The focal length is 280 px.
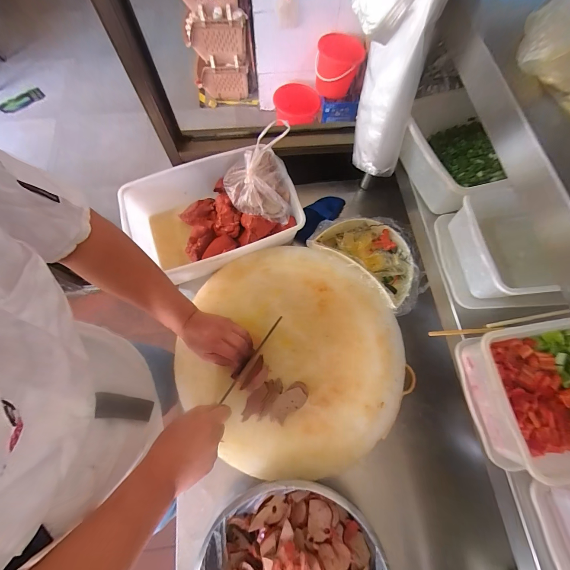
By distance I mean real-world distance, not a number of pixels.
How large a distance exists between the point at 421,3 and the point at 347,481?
861 mm

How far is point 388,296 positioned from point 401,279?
0.10 meters

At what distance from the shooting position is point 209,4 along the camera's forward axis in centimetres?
158.6

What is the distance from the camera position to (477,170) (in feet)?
1.73

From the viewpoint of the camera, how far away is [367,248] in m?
0.68

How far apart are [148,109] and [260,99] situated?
5.782 ft

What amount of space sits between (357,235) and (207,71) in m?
1.94

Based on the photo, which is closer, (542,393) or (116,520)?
(116,520)

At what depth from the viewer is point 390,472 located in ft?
1.93

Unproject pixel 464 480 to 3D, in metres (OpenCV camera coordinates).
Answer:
(0.365, 0.397, 0.563)

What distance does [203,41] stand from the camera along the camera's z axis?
1.78m

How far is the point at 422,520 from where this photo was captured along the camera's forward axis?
1.799 feet

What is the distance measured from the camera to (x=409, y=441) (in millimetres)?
606

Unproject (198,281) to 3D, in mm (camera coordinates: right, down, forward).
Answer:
(-219, -8, 703)

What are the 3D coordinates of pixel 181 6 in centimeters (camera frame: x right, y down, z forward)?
(-60.6, -162.9, 162.4)

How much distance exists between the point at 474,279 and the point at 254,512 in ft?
1.76

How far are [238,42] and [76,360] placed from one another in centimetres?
224.4

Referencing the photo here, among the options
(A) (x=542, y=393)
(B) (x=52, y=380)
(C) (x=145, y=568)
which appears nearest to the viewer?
(B) (x=52, y=380)

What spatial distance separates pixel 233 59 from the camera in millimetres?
1845

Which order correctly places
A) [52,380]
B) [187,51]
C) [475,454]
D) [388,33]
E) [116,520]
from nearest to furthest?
[52,380]
[116,520]
[388,33]
[475,454]
[187,51]

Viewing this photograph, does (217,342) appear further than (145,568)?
No

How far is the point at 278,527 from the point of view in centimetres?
46.7
